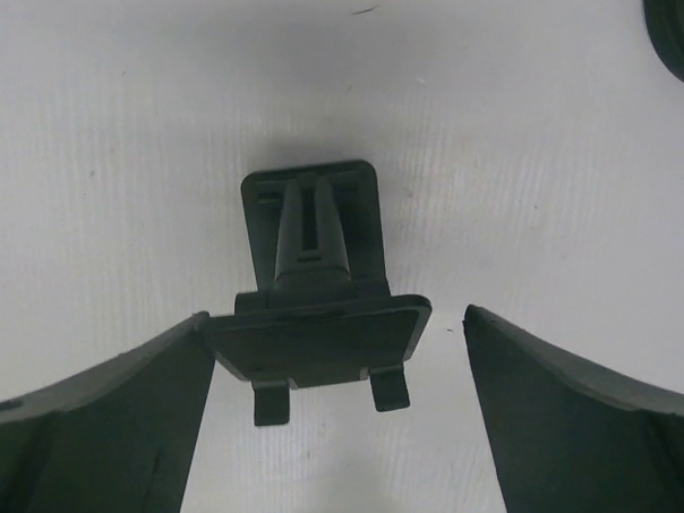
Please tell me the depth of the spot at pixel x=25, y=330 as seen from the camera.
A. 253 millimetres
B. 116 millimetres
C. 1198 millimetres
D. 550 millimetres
A.
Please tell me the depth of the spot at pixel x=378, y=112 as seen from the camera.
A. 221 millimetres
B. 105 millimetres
A.
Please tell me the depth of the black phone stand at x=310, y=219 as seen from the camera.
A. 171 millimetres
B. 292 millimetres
A.
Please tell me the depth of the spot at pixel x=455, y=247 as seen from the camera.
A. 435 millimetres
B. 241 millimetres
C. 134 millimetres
B.
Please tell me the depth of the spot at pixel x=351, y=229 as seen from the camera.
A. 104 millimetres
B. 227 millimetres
B.
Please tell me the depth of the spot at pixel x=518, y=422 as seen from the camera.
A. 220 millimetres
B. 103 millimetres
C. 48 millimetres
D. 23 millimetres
B.
